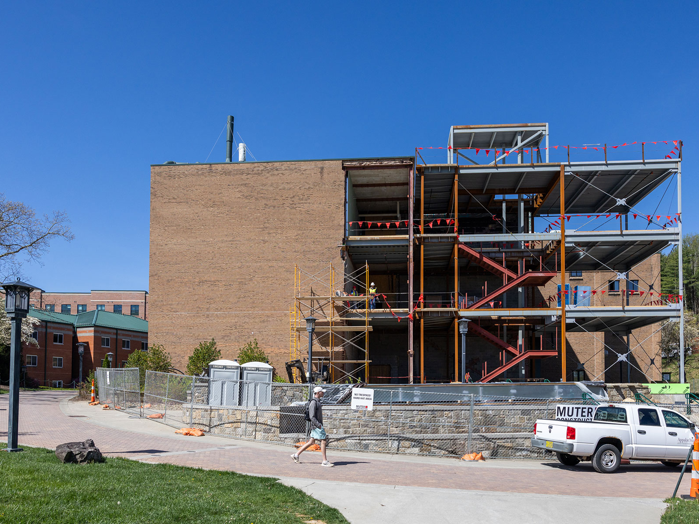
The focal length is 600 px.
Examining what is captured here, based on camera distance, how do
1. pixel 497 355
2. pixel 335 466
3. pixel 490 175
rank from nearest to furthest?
pixel 335 466 → pixel 490 175 → pixel 497 355

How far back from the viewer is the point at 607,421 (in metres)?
14.4

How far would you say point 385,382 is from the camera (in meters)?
36.6

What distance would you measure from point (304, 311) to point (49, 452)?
69.4 ft

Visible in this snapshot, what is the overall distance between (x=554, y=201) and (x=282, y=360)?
17.9 meters

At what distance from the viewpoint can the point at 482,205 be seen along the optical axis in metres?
33.2

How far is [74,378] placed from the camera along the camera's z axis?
60880 mm

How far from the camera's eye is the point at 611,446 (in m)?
13.9

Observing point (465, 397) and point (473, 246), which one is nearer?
point (465, 397)

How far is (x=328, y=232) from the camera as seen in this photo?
32.9 meters

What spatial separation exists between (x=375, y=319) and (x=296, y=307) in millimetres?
4331

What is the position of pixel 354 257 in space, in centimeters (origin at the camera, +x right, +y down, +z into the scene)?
(31, -29, 3575)

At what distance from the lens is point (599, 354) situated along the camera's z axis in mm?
39805

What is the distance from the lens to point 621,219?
103 ft

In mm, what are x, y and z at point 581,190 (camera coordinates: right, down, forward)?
(12938, -3974, 33269)

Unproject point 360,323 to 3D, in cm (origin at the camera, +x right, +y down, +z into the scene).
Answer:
(65, 351, 3399)

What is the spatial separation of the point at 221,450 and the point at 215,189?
21730mm

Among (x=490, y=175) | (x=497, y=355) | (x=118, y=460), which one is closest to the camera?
(x=118, y=460)

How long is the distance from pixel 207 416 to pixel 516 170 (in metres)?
20.2

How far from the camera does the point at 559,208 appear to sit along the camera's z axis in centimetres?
3562

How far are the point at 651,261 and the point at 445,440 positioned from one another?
3078cm

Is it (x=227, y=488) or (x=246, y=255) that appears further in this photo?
(x=246, y=255)

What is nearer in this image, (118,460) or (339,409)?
(118,460)
